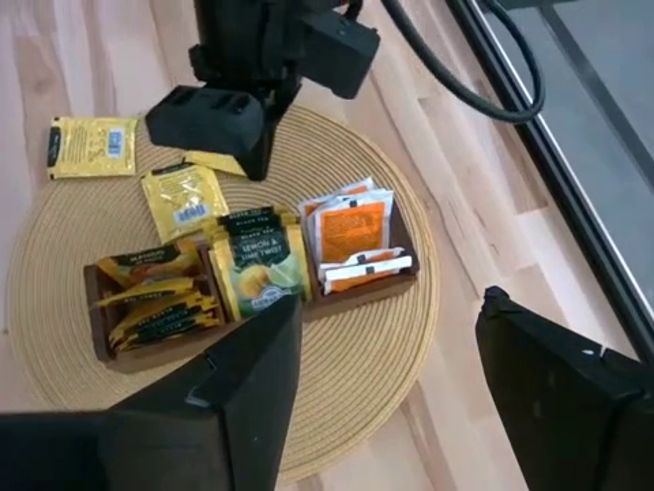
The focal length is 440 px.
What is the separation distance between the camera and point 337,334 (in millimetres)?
387

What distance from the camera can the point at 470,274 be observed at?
1.376 ft

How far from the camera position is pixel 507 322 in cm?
8.6

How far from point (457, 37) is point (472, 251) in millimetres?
282

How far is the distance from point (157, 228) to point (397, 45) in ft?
1.116

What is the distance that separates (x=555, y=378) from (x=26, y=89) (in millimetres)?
538

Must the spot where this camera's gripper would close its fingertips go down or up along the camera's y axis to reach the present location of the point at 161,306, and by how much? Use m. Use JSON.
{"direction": "down", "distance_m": 0.024}

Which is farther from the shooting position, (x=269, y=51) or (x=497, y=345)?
(x=269, y=51)

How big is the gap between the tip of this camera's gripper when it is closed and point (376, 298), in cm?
27.4

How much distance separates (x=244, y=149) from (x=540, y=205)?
0.344 metres

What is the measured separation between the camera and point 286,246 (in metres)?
0.350

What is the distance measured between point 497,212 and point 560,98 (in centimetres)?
150.4

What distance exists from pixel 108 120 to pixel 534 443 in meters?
0.466

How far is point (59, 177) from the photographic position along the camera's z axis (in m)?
0.418

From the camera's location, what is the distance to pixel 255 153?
32.2cm

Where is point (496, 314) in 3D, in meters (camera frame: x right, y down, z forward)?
(0.036, 0.014, 0.092)

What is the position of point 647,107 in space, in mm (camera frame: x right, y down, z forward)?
(1281, -552, 1677)

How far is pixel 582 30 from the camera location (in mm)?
1804

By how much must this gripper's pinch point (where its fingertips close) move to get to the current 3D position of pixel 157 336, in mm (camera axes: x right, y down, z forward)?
(-131, 43, 199)

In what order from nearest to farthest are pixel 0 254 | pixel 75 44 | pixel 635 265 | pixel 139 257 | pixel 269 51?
pixel 269 51
pixel 139 257
pixel 0 254
pixel 75 44
pixel 635 265

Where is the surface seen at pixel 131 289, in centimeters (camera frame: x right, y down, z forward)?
(-13.6, 3.1, 31.8)

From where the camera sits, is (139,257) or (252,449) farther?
(139,257)

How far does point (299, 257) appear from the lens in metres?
0.351

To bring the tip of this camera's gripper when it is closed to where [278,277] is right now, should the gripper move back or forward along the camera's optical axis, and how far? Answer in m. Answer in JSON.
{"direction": "forward", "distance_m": 0.239}

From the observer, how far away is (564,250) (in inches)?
17.21

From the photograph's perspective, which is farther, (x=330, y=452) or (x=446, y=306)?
(x=446, y=306)

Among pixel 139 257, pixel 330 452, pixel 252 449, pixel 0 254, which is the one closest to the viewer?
pixel 252 449
